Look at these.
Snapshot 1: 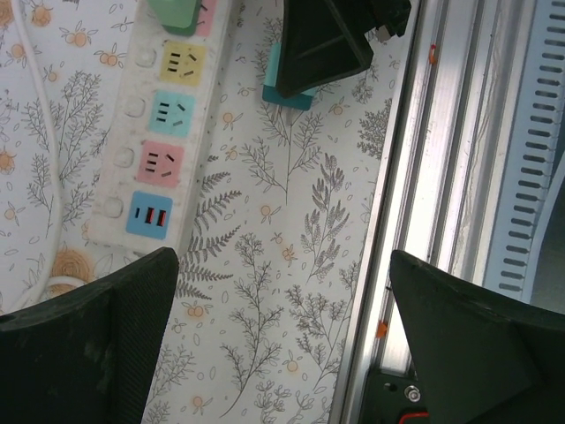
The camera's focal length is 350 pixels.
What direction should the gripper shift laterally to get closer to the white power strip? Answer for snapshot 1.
Left

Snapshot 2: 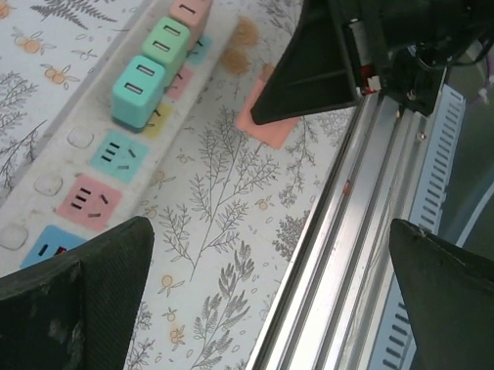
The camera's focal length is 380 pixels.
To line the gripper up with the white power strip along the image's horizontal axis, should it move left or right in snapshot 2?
Left

